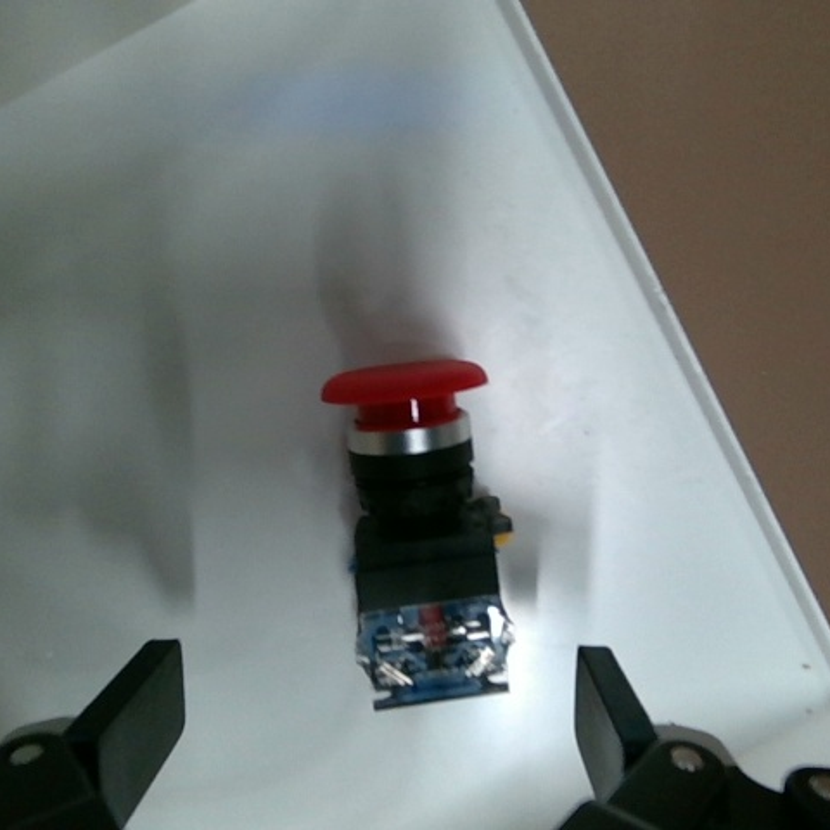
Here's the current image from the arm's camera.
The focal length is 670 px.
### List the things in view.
Red push button, white surface, black gripper fingers, brown area

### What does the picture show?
A red mushroom-head push button with a black body and a clear bluish base lies on a white surface, with two black gripper fingers at the bottom edge.

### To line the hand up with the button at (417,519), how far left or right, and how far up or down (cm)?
0.8 right; 3.6 up

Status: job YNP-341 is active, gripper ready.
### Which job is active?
The active job is YNP-341.

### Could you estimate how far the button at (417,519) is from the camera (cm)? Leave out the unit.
15.9

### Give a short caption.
Red push button on a white surface

